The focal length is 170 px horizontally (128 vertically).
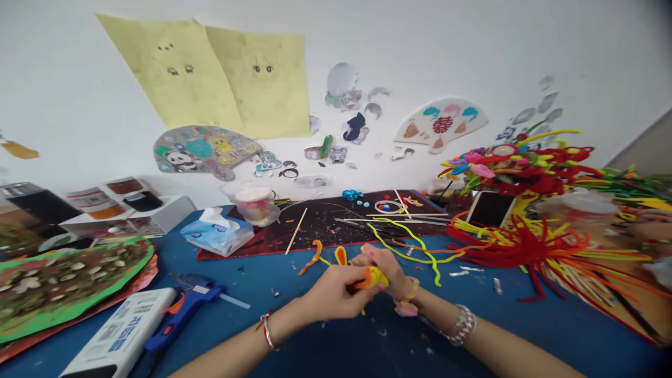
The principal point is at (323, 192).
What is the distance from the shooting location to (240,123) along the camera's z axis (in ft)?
1.584

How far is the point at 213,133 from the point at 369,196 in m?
0.580

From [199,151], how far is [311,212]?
1.421ft

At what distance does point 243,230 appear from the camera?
0.407m

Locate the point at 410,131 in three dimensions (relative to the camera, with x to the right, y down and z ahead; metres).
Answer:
(0.296, -0.277, 0.566)

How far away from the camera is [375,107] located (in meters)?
0.507

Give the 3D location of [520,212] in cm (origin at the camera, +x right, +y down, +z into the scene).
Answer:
(65.8, 8.5, 55.5)

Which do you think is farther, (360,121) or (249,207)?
(360,121)

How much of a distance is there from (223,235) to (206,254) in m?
0.090

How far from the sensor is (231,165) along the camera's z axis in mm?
561

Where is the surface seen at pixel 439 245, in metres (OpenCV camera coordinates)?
(0.282, 0.169, 0.405)

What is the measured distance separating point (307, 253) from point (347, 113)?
0.536m

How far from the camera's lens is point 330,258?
0.385 meters

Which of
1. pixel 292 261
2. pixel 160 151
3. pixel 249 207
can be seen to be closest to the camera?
pixel 292 261

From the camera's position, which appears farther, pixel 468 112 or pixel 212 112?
pixel 468 112

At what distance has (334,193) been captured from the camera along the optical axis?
68.0 cm

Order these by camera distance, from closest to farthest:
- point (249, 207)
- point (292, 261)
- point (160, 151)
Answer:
point (292, 261) → point (249, 207) → point (160, 151)

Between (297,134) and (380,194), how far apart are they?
0.415m

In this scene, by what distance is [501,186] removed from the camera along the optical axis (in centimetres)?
44.1

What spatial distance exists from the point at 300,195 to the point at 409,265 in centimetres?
46.2

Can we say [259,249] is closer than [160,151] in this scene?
Yes

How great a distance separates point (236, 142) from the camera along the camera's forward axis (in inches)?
20.15

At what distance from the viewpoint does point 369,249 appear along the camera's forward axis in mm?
245
